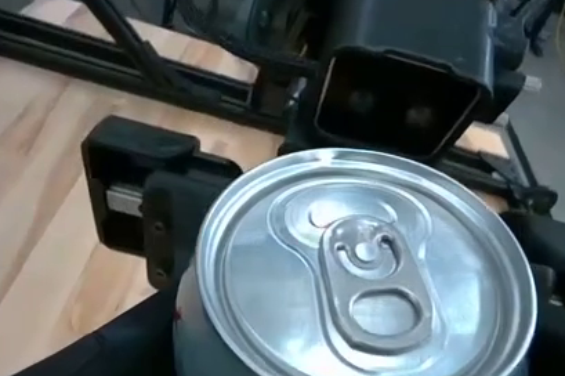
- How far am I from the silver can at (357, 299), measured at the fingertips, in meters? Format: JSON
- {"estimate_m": 0.040}
